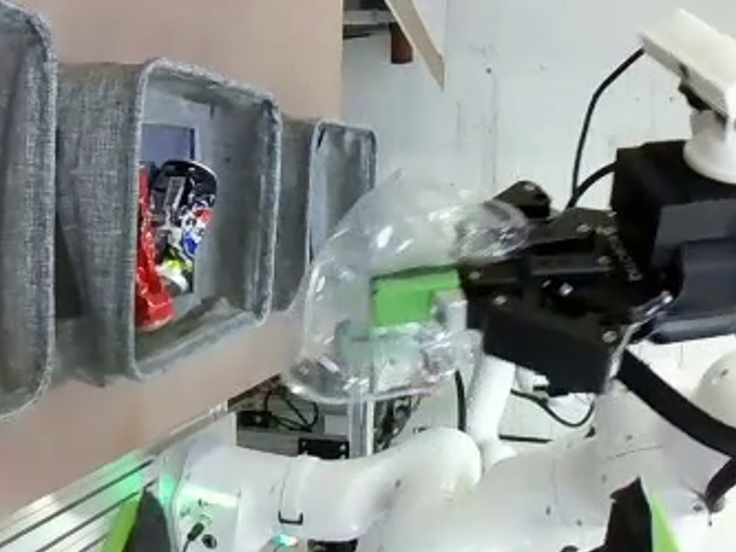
Operator: How far does pixel 96,266 lie from the point of view of this shot? Tell me briefly.
Robot: 49.6 cm from the camera.
Operator: hey which is further back, pixel 551,115 or pixel 429,440
Answer in a sentence.
Robot: Pixel 551,115 is the more distant one.
Operator: Estimate depth: pixel 485,168. Answer in a sentence.
Robot: The camera is 371.0 cm from pixel 485,168.
